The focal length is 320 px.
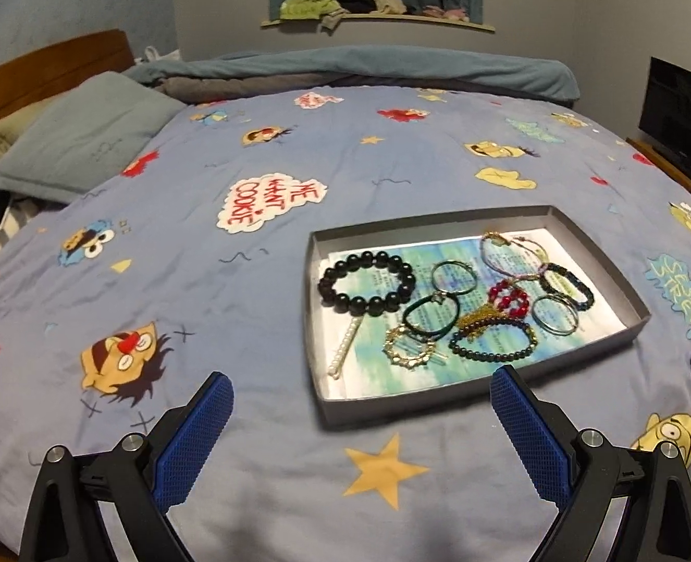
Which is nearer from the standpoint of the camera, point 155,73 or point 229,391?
point 229,391

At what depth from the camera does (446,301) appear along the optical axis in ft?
0.917

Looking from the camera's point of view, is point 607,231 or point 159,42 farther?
point 159,42

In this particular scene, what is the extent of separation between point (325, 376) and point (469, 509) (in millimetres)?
141

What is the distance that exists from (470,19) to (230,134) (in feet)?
6.940

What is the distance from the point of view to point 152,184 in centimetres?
50.7

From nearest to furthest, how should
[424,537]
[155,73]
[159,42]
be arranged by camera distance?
[424,537]
[155,73]
[159,42]

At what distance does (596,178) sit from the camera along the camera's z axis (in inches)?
17.98

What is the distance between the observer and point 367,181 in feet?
1.500

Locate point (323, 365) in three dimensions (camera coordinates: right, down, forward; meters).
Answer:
(-0.017, 0.064, 0.238)

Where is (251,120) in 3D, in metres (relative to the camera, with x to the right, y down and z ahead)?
(-0.253, -0.423, 0.748)

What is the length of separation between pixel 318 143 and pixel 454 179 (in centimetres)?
28.4

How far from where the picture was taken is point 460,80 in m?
0.950

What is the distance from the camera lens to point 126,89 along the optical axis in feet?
2.591

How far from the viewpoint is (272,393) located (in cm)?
22.4

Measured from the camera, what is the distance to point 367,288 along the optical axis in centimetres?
30.0

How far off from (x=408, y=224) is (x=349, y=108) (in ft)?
1.982

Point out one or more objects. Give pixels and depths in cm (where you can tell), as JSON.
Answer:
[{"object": "pearl strand", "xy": [343, 349]}, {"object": "shallow grey tray", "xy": [592, 251], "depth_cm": 27.6}, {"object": "blue cartoon-print cover", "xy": [258, 460], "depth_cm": 18.6}, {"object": "large black bead bracelet", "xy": [365, 282]}, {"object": "red bead bracelet", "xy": [509, 298]}]
